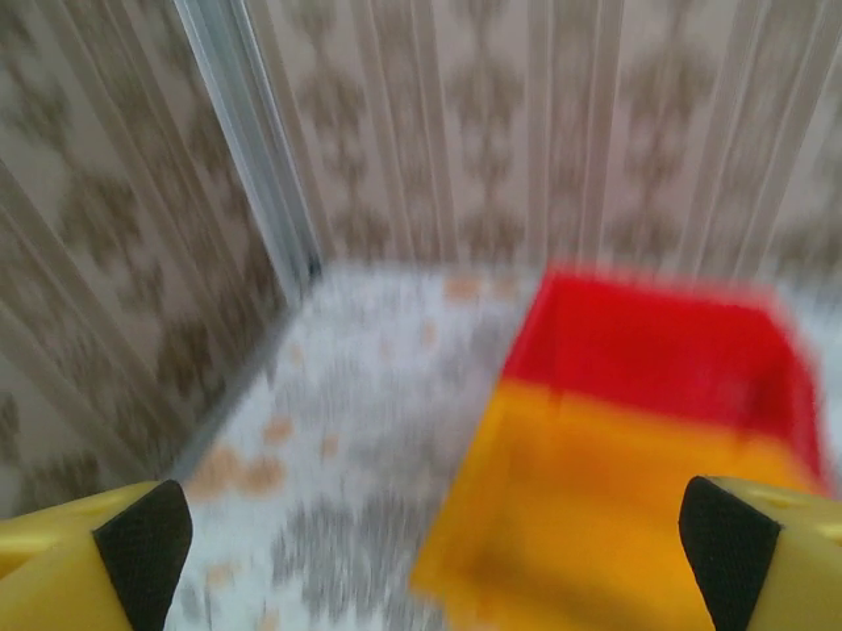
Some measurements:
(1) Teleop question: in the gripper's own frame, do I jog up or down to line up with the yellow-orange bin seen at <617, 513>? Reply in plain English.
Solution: In gripper coordinates, pointing straight at the yellow-orange bin seen at <617, 513> requires the gripper to move down.
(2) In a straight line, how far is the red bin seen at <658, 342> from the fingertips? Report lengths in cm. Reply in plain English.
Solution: The red bin seen at <658, 342> is located 31.8 centimeters from the end effector's fingertips.
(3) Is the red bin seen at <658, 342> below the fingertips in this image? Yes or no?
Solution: No.
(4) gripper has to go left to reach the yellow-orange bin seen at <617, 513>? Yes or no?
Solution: no
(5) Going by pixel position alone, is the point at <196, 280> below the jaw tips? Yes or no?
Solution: No.
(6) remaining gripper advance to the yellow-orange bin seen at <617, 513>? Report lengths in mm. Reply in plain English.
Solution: Measured along the approach axis, the fingertips are short of the yellow-orange bin seen at <617, 513> by 152 millimeters.
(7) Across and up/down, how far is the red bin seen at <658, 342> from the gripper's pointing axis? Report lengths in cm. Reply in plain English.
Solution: In the gripper frame, pointing the fingers straight at the red bin seen at <658, 342> calls for a shift of 16.4 centimeters to the right and 10.5 centimeters down.
